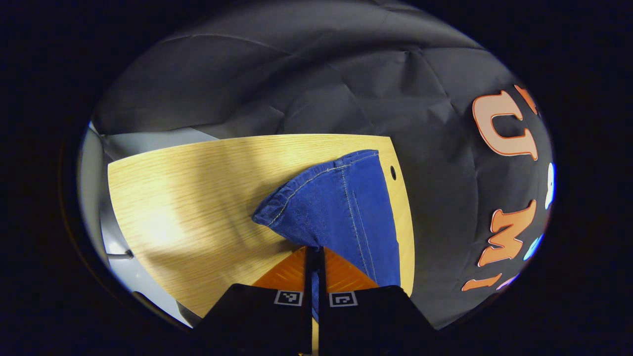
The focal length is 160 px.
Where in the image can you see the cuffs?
[315, 174]

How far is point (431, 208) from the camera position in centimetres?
58.2

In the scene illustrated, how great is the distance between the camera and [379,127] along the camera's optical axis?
678 millimetres

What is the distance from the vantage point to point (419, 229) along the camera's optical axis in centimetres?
65.5

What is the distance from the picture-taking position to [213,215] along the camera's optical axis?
4.52 inches

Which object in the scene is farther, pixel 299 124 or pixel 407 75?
pixel 299 124

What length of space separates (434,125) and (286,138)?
2.130 feet

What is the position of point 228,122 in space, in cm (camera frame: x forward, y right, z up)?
(76.4, -51.3, 39.4)

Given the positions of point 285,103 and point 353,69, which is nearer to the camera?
point 353,69

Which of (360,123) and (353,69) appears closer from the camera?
(353,69)

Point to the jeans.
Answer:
(341,207)

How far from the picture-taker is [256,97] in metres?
0.624

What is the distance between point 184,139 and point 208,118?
0.697ft

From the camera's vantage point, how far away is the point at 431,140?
52.4 centimetres

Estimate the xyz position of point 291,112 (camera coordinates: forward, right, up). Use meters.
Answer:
(0.730, -0.125, 0.397)

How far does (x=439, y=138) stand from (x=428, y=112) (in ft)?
0.453

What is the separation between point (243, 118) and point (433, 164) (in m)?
0.994

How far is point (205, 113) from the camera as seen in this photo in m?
0.569

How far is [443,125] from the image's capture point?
0.461 metres
